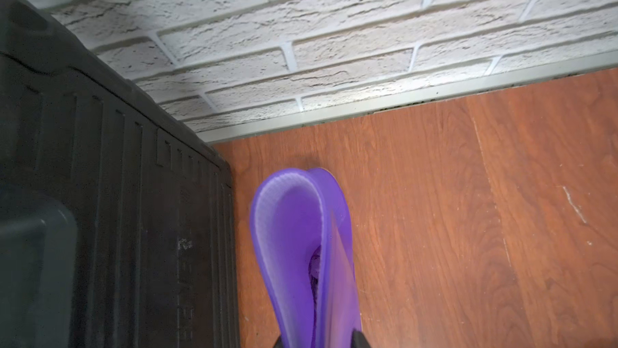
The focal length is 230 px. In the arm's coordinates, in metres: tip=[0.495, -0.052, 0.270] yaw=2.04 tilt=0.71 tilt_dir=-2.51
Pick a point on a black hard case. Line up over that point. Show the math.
Black hard case: at (106, 227)
Where the gripper would land: (322, 339)
Offset right in the image ≈ -0.163 m
Offset up in the image ≈ 0.052 m
Image right, in the arm's axes = (cos(yaw), sin(yaw)) = (cos(2.04), sin(2.04)) = (-0.452, 0.892)
Image up, in the arm's axes = (-sin(yaw), cos(yaw)) = (-0.892, -0.452)
Move = offset right × image right + offset up × image up = -0.163 × (-0.452, 0.892) + 0.052 × (-0.892, -0.452) = (0.027, -0.169) m
New position = tip + move = (0.495, -0.052) + (0.027, -0.169) = (0.522, -0.221) m
Length of the move = √(0.027² + (-0.169)²) = 0.171 m
Lined up before moving (within 0.02 m)? 0.171 ≥ 0.02, so no
